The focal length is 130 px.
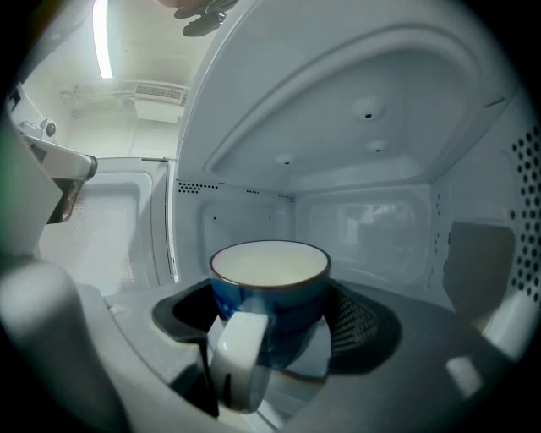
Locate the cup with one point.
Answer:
(269,265)

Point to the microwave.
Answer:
(363, 111)

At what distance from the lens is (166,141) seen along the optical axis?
6.907 ft
